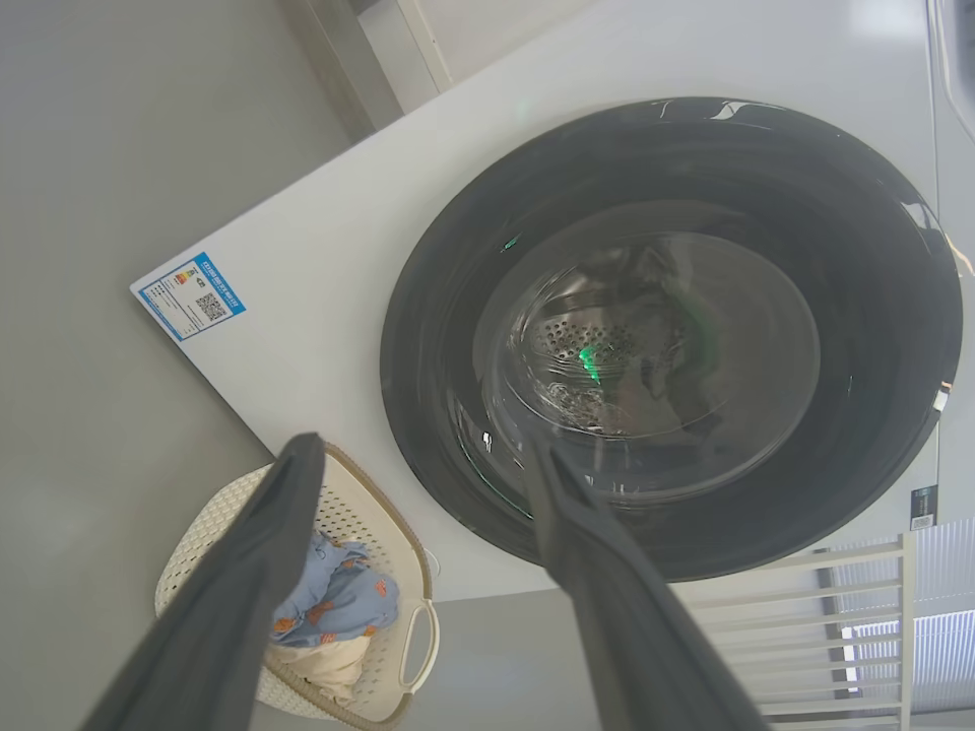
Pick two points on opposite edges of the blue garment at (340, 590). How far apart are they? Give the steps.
True size ≈ 11.1 cm
Endpoints: (328, 641), (353, 542)
Apparent size = √((353 − 328)² + (641 − 542)²) = 102 px
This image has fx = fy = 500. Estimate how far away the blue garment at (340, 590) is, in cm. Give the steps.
Distance from the camera = focal length × true size ÷ apparent size = 500 × 11.1 ÷ 102 = 54.4 cm
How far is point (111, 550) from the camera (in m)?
0.43
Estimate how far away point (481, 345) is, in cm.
46.0
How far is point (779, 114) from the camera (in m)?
0.30
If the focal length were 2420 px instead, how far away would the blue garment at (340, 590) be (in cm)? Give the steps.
Distance from the camera = focal length × true size ÷ apparent size = 2420 × 11.1 ÷ 102 = 263.4 cm
